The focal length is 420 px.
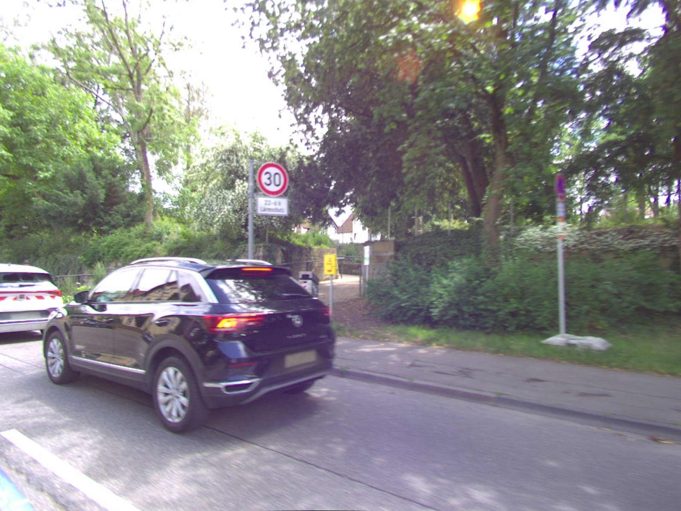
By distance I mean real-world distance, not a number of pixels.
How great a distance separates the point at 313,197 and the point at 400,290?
4.62 m

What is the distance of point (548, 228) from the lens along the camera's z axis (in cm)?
1042

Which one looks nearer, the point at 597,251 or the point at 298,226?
the point at 597,251

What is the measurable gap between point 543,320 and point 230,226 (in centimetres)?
1058

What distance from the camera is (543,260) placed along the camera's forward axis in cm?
869

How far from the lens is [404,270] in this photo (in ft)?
32.8

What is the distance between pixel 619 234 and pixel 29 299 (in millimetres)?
12396

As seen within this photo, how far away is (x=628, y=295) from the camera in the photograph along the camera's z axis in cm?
794

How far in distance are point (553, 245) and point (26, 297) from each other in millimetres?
11151

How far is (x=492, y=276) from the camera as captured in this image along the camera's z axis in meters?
8.22

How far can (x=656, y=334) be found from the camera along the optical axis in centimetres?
729

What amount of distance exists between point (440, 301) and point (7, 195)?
86.7ft

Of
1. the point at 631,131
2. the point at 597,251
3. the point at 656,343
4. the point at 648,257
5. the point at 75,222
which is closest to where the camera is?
the point at 656,343

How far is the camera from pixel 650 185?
746cm

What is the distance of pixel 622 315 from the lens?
7476mm

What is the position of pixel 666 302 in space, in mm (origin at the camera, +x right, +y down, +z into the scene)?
(5534, 776, 7499)

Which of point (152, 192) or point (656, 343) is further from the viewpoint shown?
point (152, 192)

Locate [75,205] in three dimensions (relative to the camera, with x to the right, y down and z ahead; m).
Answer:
(-11.97, -2.19, 18.68)

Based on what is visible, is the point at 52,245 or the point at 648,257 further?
the point at 52,245

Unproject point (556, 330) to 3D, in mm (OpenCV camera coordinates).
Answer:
(3446, 1163, 6966)

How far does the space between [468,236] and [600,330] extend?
380 centimetres

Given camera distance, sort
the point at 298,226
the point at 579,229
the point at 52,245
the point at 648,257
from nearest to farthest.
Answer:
1. the point at 648,257
2. the point at 579,229
3. the point at 298,226
4. the point at 52,245

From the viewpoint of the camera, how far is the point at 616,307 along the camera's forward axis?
802cm
